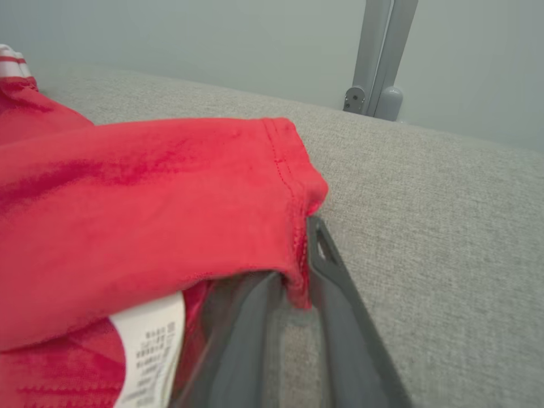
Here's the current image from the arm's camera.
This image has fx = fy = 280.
Out of the spot at pixel [361, 332] and the spot at pixel [8, 362], closest to the camera is the spot at pixel [361, 332].
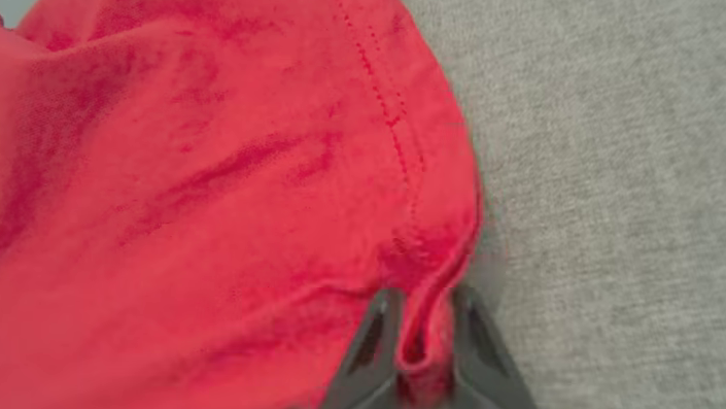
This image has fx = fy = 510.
Out of the spot at pixel [476, 280] and the spot at pixel [327, 68], closest to the camera is the spot at pixel [476, 280].
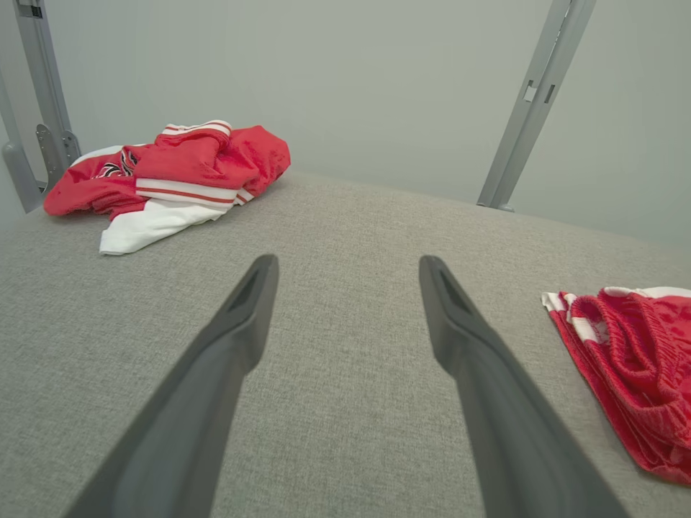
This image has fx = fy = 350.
Out of the spot at pixel [396, 343] and the spot at pixel [395, 455], closest to the camera is the spot at pixel [395, 455].
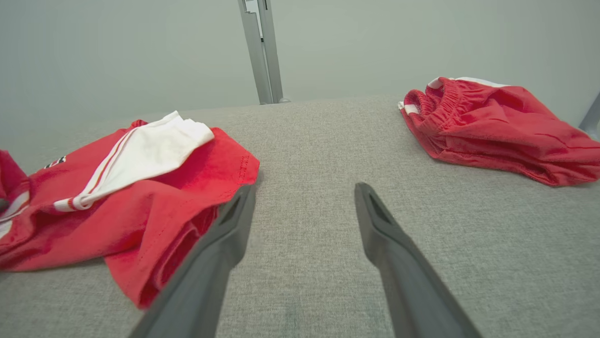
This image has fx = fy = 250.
Out of the spot at pixel [235, 292] and the spot at pixel [234, 233], closest to the camera is the spot at pixel [234, 233].
